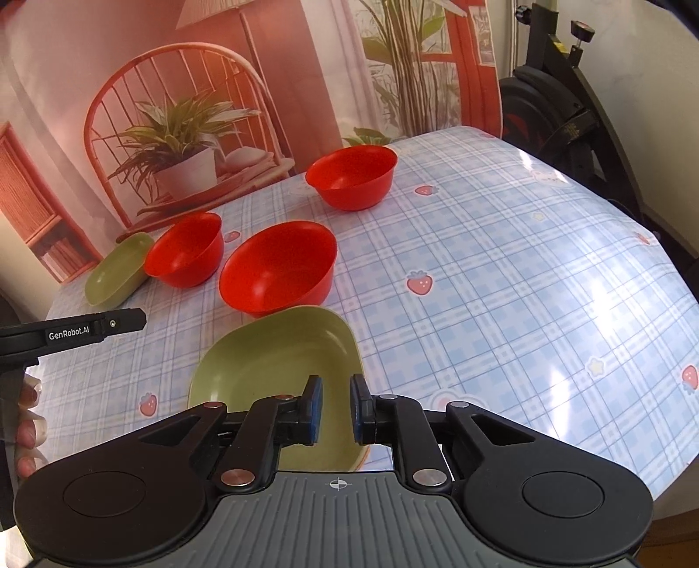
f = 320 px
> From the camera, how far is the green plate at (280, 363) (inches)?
10.4 in
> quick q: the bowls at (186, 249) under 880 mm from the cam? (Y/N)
Y
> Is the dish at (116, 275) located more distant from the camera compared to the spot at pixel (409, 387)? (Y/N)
Y
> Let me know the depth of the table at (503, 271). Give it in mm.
279 mm
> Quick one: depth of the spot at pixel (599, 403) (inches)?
7.0 in
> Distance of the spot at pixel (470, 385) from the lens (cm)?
22.4 cm
